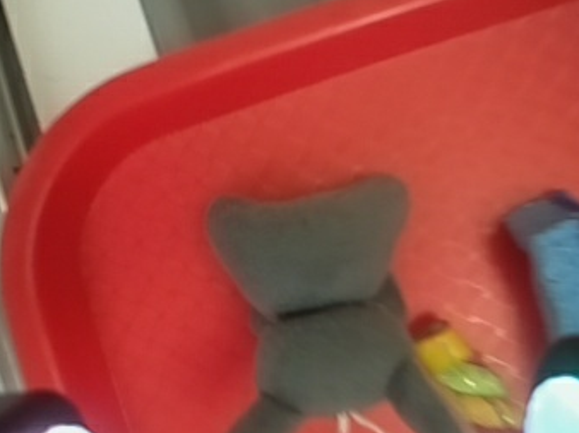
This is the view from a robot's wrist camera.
<question>camera to the gray animal near (312,339) distance pls
In inches, please.</question>
<answer>4.8</answer>
<question>camera to the spot at pixel (304,379) distance pls
In inches, please.</question>
<answer>4.7</answer>
<question>camera to the spot at pixel (317,296) distance pls
In inches, please.</question>
<answer>5.1</answer>
<question>camera to the spot at pixel (430,101) distance pls
In inches, please.</question>
<answer>6.5</answer>
<question>camera to the spot at pixel (516,172) distance pls
In inches, please.</question>
<answer>6.3</answer>
<question>camera to the spot at pixel (242,267) distance pls
In inches, please.</question>
<answer>5.4</answer>
<question>How far into the scene is the spot at pixel (43,134), counting from the camera (inches)?</question>
<answer>6.3</answer>
<question>Range to the spot at pixel (96,370) (inches)?</question>
<answer>6.4</answer>
